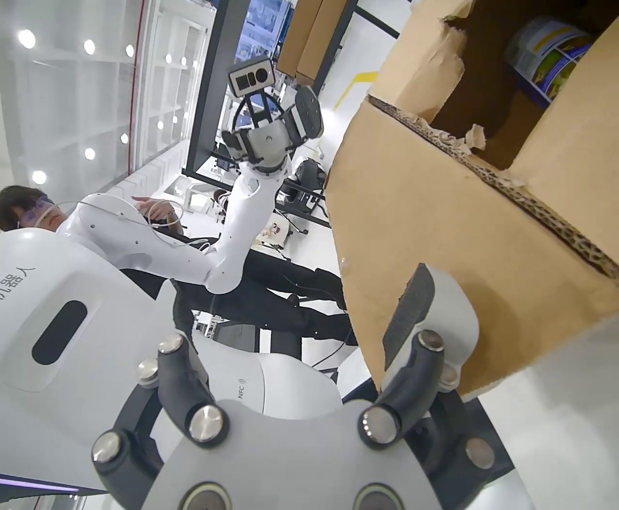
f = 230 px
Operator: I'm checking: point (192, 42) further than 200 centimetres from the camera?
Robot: Yep.
